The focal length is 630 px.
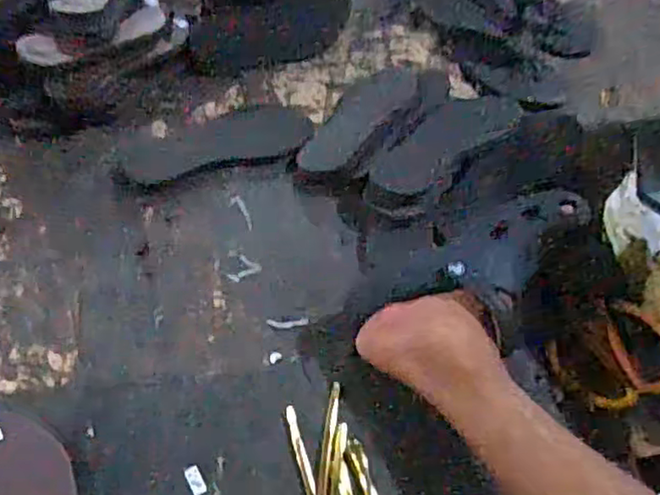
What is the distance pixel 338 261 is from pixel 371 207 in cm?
7.8

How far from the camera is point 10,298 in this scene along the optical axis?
63.5 centimetres

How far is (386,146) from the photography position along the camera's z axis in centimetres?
76.3

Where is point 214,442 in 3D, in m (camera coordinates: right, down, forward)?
(-0.106, 0.180, 0.568)

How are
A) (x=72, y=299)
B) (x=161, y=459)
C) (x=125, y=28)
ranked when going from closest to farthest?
(x=161, y=459) < (x=72, y=299) < (x=125, y=28)

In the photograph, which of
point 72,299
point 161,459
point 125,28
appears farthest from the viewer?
point 125,28

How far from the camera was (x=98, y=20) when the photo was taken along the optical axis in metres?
0.800

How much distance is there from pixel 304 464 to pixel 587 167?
40.5 cm

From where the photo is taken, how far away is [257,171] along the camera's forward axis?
0.763 meters

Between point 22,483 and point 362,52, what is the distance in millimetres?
692

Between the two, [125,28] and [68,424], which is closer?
[68,424]

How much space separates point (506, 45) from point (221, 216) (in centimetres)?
48.1

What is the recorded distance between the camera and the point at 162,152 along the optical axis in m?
0.761

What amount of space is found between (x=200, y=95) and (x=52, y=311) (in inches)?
13.69

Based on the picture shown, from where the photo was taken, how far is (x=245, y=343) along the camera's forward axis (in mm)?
636

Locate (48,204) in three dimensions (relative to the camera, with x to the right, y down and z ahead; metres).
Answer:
(-0.327, -0.051, 0.703)

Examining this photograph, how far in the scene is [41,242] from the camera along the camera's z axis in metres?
0.676

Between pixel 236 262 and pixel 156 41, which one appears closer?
pixel 236 262

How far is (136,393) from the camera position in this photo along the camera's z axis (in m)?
0.586

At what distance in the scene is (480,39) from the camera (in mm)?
941

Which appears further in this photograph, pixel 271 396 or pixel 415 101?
pixel 415 101

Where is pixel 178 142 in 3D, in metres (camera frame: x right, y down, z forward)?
(-0.188, -0.130, 0.774)

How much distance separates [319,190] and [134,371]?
0.295 metres
